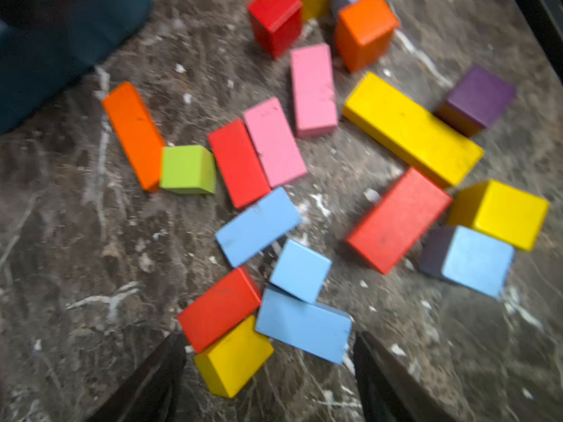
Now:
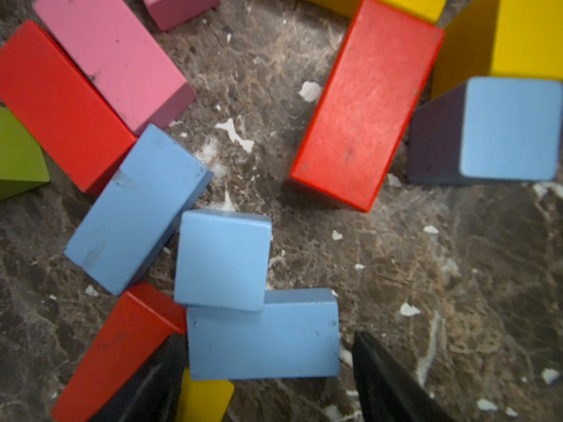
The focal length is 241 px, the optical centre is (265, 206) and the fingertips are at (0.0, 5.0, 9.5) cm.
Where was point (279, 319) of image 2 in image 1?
[315, 316]
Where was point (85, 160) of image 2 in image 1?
[241, 192]
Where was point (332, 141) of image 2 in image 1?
[375, 230]
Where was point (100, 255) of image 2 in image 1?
[232, 243]
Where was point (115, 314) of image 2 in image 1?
[228, 277]
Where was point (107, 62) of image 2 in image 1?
[269, 149]
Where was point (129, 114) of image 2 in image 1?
[272, 177]
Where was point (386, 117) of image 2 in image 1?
[407, 230]
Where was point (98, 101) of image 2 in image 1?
[258, 166]
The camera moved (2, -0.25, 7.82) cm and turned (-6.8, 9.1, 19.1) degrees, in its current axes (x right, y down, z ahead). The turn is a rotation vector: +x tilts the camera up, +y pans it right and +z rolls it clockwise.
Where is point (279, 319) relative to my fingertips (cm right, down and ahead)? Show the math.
Match in image 1: (315, 316)
Lens distortion: small, but non-square pixels can throw off triangulation
Depth ≈ 9.5 cm
Right of the camera ≈ 0.6 cm
Down from the camera ≈ 4.2 cm
Offset = (right, down, depth) − fingertips = (0.6, 4.2, 9.5) − (0.0, 5.0, 9.5) = (0.6, -0.8, 0.0) cm
Between the fingers? yes
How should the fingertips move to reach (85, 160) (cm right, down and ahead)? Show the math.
Match in image 1: (241, 192)
Lens distortion: small
Corrected for the turn = (241, 192) rotated by (6.8, -9.1, -19.1) degrees = (193, 178)
Parallax in x = 193 − 85 = 108 px
Pixels from centre = 193 − 265 = -72 px
Depth = (focal length × move right − pixels from centre × move ahead) ÷ parallax = (241 × 2 − (-72) × 7.82) ÷ 108 = (482 − (-563.04)) ÷ 108 = 1045.04 ÷ 108 = 9.7 cm
Right of the camera = (x − centre x) × depth ÷ focal length = (85 − 265) × 9.7 ÷ 241 = -7.2 cm
Down from the camera = (y − centre y) × depth ÷ focal length = (160 − 206) × 9.7 ÷ 241 = -1.9 cm
Offset = (right, down, depth) − fingertips = (-7.2, -1.9, 9.7) − (0.0, 5.0, 9.5) = (-7.2, -6.9, 0.2) cm
Between the fingers? no
